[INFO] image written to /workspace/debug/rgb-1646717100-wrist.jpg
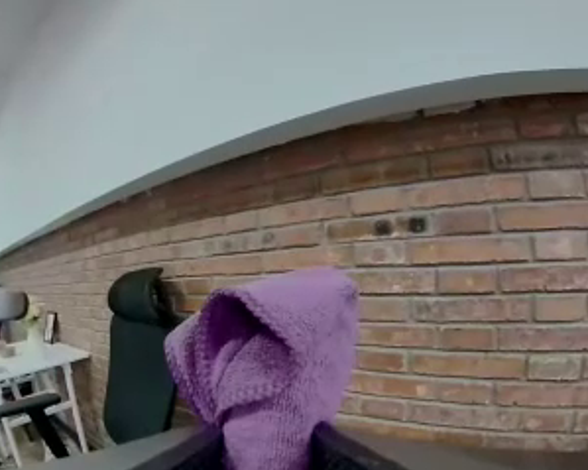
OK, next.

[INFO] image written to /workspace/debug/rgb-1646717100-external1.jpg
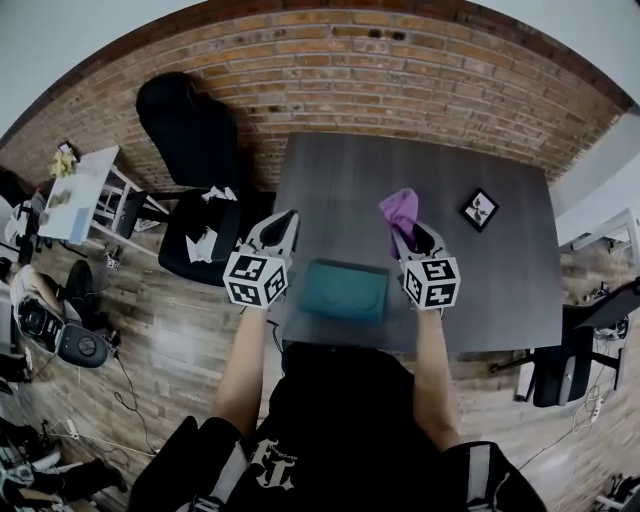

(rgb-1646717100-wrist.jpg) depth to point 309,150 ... 0.709 m
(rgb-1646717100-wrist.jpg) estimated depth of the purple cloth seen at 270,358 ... 0.086 m
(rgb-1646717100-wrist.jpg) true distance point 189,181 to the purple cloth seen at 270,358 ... 0.889 m
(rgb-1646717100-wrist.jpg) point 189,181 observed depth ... 0.891 m
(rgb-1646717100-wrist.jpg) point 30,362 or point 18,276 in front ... point 30,362
